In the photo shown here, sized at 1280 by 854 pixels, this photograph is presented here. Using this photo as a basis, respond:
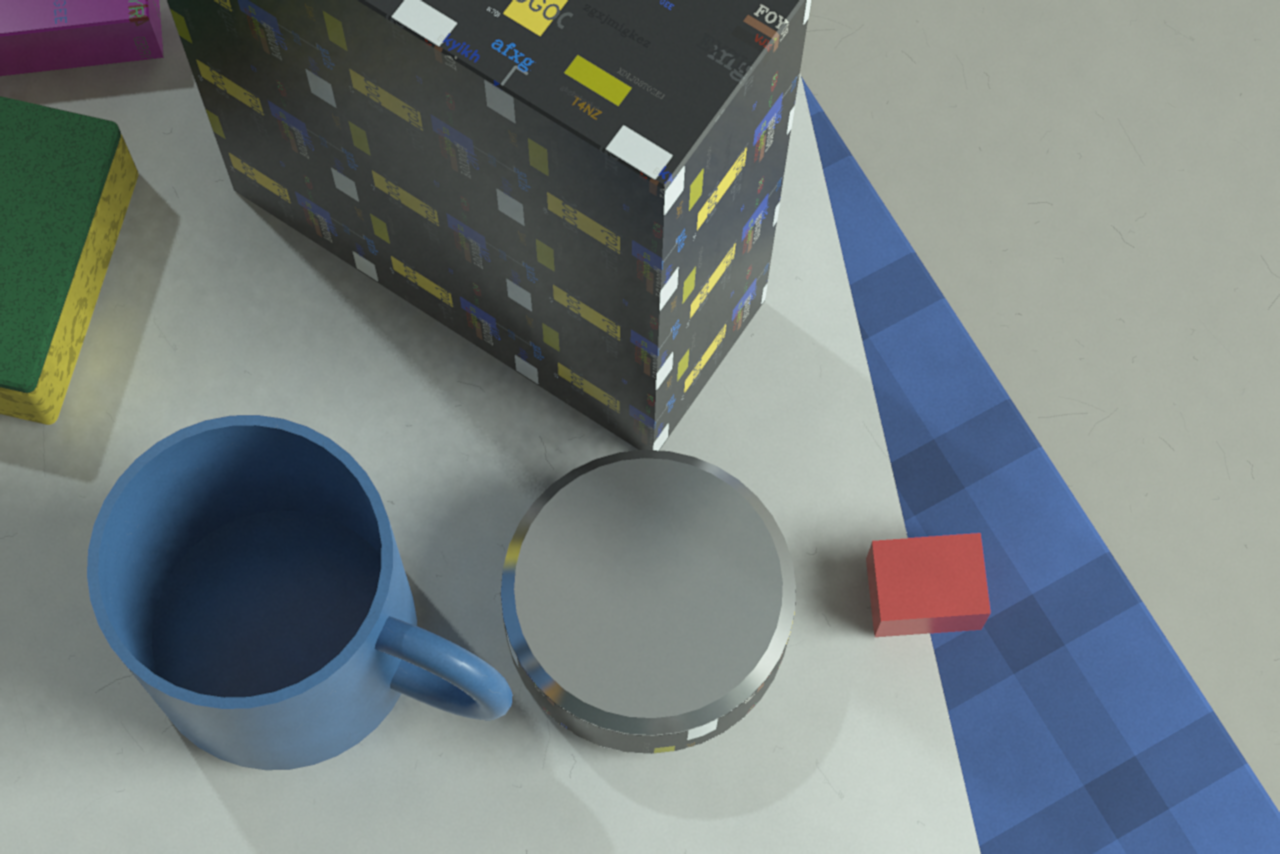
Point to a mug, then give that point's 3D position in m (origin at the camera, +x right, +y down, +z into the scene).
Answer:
(268, 596), at (-0.111, 0.051, 0.733)

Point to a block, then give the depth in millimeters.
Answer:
(927, 585), 720 millimeters

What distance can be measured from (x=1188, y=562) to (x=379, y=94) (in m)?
1.08

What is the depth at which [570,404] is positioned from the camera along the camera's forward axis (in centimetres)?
75.5

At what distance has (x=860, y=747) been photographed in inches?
28.52

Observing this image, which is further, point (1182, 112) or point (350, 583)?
point (1182, 112)

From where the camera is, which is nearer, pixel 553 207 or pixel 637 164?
pixel 637 164

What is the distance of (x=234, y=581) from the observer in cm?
73.5

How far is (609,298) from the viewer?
651 millimetres

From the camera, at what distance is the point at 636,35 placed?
0.58 meters

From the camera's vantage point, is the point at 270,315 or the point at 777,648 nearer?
the point at 777,648

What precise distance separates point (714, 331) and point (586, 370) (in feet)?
0.13

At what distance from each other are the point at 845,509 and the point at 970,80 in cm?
101.3

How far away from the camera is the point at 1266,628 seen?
1.58 meters

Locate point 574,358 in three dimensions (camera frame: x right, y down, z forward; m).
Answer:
(-0.019, -0.020, 0.714)

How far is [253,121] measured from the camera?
2.318ft

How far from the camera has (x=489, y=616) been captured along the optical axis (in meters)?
0.74

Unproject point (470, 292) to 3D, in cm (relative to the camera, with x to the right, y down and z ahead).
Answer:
(-5.0, -3.9, 72.0)

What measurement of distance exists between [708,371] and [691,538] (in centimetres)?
6.5
